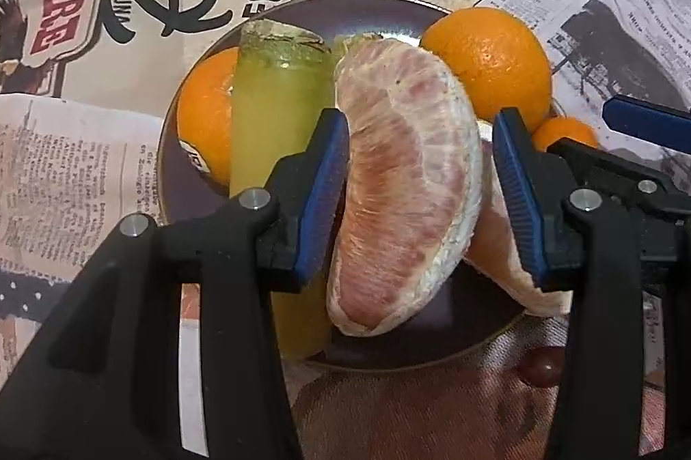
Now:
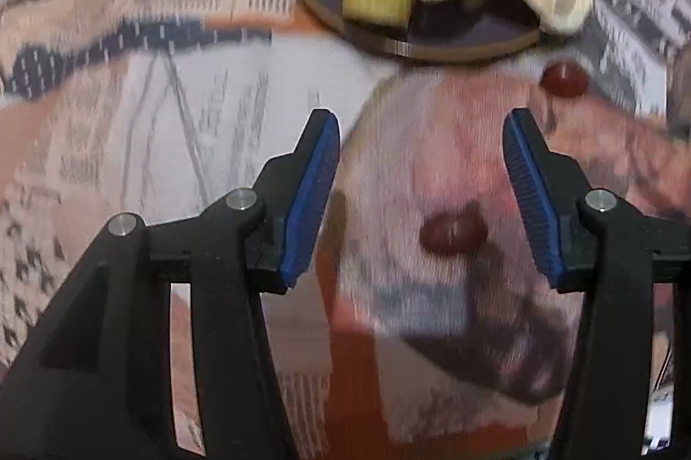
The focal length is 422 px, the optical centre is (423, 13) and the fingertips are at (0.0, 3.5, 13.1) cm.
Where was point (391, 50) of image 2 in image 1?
[310, 363]
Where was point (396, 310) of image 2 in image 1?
out of view
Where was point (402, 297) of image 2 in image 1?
out of view
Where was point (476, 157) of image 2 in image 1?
out of view
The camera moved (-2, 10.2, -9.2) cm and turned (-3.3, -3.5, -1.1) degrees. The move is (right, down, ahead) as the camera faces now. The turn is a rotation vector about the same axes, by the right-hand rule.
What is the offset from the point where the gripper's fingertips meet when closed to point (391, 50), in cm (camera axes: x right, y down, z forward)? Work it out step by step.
Match in image 1: (310, 363)
Lens distortion: too large to triangulate
Estimated depth ≈ 21.2 cm
Right of the camera = (x - centre x) * depth / focal length = (391 - 423) * 21.2 / 422 = -1.6 cm
Down from the camera = (y - centre y) * depth / focal length = (50 - 13) * 21.2 / 422 = 1.9 cm
Offset = (right, down, depth) - fingertips = (-1.6, 1.9, 21.2) - (0.0, 3.5, 13.1) = (-1.6, -1.6, 8.1) cm
Is that point where the fingertips would close? no
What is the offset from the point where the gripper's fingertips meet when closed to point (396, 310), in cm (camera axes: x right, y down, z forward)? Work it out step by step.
Match in image 1: out of view, so can't triangulate
Estimated depth ≈ 13.0 cm
Right of the camera ≈ -1.0 cm
Down from the camera ≈ 11.2 cm
Offset = (right, down, depth) - fingertips = (-1.0, 11.2, 13.0) - (0.0, 3.5, 13.1) = (-1.0, 7.7, -0.1) cm
Is that point where the fingertips would close? no
